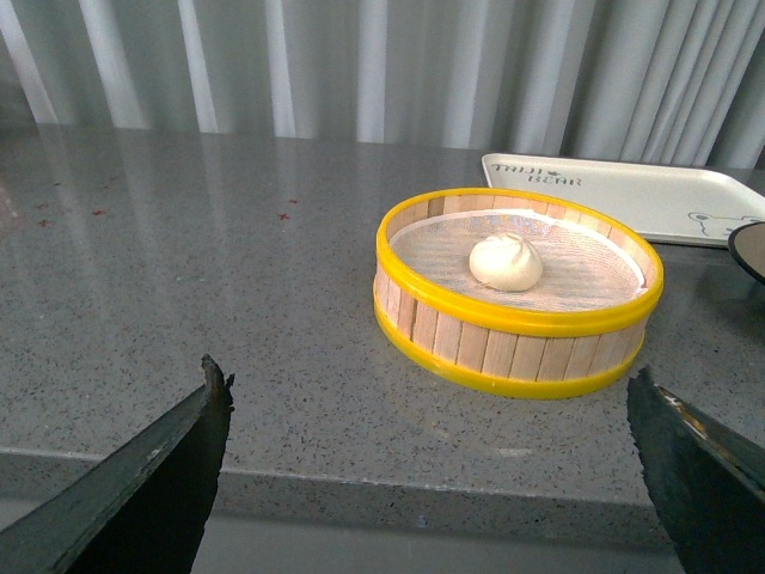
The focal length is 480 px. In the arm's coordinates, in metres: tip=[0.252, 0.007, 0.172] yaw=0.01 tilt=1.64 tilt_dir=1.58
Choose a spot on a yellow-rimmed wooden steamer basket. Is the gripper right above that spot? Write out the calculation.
Yellow-rimmed wooden steamer basket: pixel (515, 347)
Going straight down, the gripper lands: below the picture
Offset right in the picture ≈ 0.077 m
Offset up in the picture ≈ 0.168 m
Picture right, in the arm's axes = (cos(yaw), sin(yaw)) = (cos(0.01), sin(0.01)) = (1.000, 0.010)
Picture up, in the arm's axes = (-sin(yaw), cos(yaw)) = (-0.010, 1.000)
Move = offset right * picture right + offset up * picture up = 0.077 * (1.000, 0.010) + 0.168 * (-0.010, 1.000) = (0.075, 0.169) m
New position = tip + move = (0.252, 0.007) + (0.075, 0.169) = (0.327, 0.176) m
Length of the move = sqrt(0.075^2 + 0.169^2) = 0.185 m
Lined up (within 0.02 m)? 0.185 >= 0.02, so no
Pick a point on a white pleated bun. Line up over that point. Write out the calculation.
White pleated bun: pixel (506, 260)
Going straight down, the gripper lands: below the picture
Offset right in the picture ≈ 0.088 m
Offset up in the picture ≈ 0.256 m
Picture right, in the arm's axes = (cos(yaw), sin(yaw)) = (cos(0.01), sin(0.01)) = (1.000, 0.010)
Picture up, in the arm's axes = (-sin(yaw), cos(yaw)) = (-0.010, 1.000)
Move = offset right * picture right + offset up * picture up = 0.088 * (1.000, 0.010) + 0.256 * (-0.010, 1.000) = (0.085, 0.257) m
New position = tip + move = (0.252, 0.007) + (0.085, 0.257) = (0.337, 0.264) m
Length of the move = sqrt(0.085^2 + 0.257^2) = 0.271 m
Already lined up (within 0.02 m)? 0.271 >= 0.02, so no
